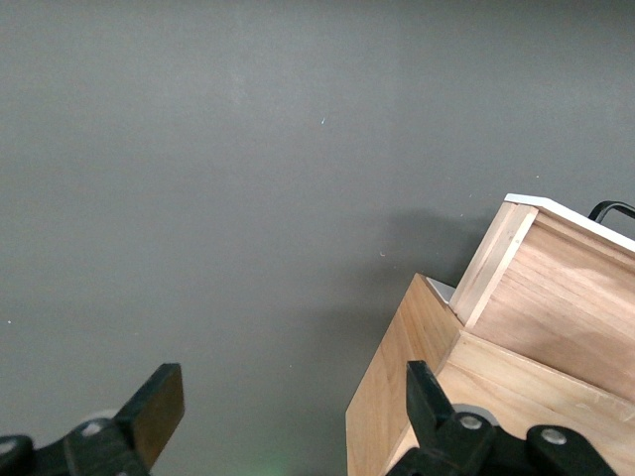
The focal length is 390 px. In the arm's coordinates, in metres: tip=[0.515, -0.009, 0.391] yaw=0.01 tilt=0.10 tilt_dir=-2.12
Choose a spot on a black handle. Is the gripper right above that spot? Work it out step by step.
Black handle: at (602, 207)
Going straight down, the gripper lands at: (328, 237)
Error right in the picture ≈ 0.285 m
Error up in the picture ≈ 0.053 m
Picture right, in the arm's axes = (cos(yaw), sin(yaw)) = (cos(0.01), sin(0.01)) = (1.000, 0.010)
Picture up, in the arm's axes = (-sin(yaw), cos(yaw)) = (-0.010, 1.000)
Move = error right · picture right + error up · picture up = 0.285 · (1.000, 0.010) + 0.053 · (-0.010, 1.000) = (0.284, 0.056) m
New position = tip + move = (0.515, -0.009) + (0.284, 0.056) = (0.799, 0.047) m
Length of the move = √(0.284² + 0.056²) = 0.289 m
Lined up (within 0.02 m)? 0.289 ≥ 0.02, so no
